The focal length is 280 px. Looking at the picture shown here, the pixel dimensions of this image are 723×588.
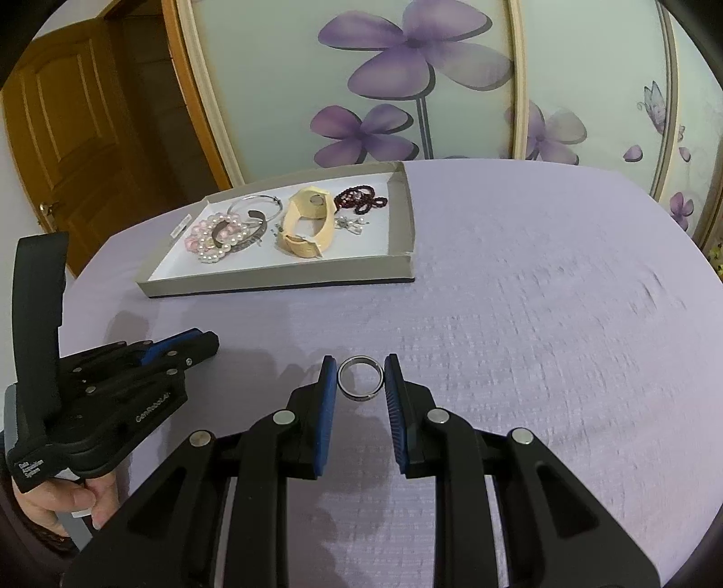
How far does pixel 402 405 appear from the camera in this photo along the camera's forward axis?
0.08 metres

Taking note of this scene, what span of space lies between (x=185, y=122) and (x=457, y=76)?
7.188 feet

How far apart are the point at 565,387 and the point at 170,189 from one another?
213.4 centimetres

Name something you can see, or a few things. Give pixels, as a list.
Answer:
- silver ring [361, 360]
- wooden door [67, 112]

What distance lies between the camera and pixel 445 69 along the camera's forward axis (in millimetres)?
495

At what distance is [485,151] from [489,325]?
2.253ft

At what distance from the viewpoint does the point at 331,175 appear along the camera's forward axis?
0.34m

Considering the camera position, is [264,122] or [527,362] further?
[264,122]

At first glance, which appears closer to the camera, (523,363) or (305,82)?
(523,363)

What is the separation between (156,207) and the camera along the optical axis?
1357mm

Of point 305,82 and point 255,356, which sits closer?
point 255,356

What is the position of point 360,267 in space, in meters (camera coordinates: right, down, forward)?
(0.000, -0.019, 0.201)

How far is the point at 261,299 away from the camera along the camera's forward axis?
22.3 centimetres

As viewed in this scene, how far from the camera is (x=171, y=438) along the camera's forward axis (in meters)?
0.14

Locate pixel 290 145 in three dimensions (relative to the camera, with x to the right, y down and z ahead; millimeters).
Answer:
(-192, -406, 670)

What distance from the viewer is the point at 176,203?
158.2 centimetres

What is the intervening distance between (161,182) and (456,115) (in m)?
1.79

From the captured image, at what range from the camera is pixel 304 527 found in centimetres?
10.3
